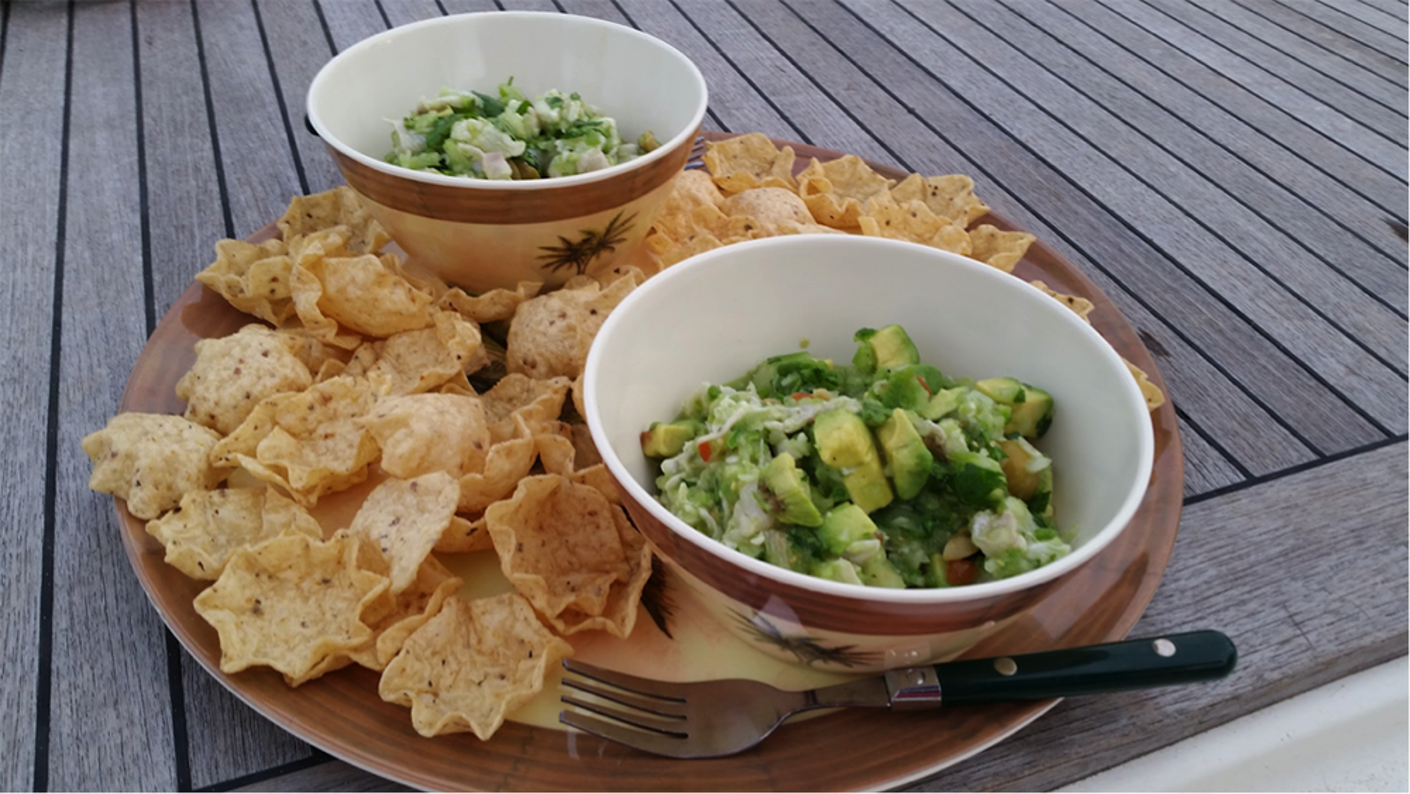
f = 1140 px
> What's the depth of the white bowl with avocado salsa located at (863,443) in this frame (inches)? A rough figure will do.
Its depth is about 12 in.
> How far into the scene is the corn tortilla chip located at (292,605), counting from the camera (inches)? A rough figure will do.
The corn tortilla chip located at (292,605) sits about 12 in away.
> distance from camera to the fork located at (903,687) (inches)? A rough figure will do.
It's 11 in away.
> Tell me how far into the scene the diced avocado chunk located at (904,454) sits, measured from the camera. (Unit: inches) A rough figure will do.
Somewhere near 12 in.
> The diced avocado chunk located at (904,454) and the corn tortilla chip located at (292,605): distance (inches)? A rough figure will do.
I'd say 7 in.
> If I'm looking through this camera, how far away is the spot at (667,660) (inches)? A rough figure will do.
Maybe 12 in.
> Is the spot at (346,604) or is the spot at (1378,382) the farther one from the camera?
Farther: the spot at (1378,382)
